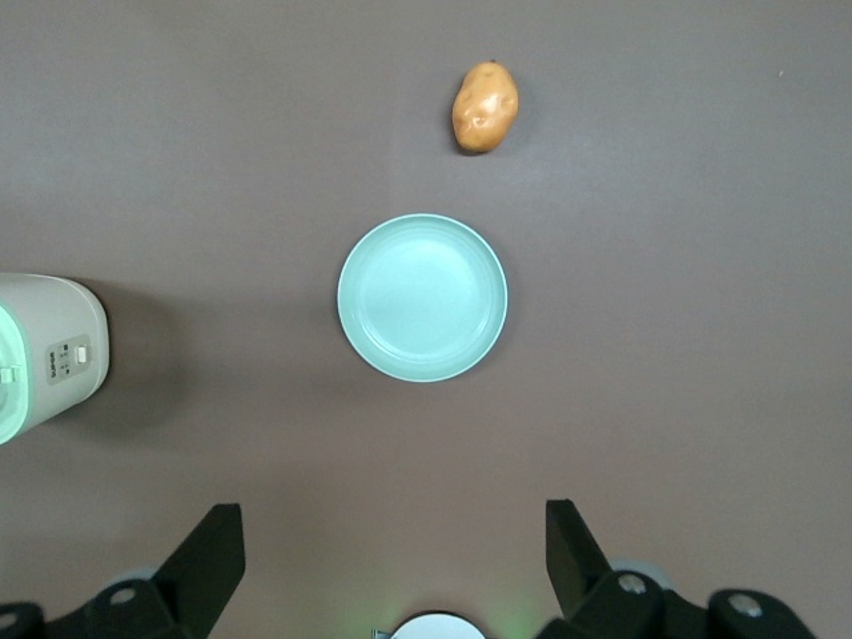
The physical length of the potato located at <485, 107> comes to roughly 92 mm.
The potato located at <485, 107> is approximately 65 mm in width.
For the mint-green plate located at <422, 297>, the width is 199 mm.
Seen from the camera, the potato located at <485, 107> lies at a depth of 534 mm.
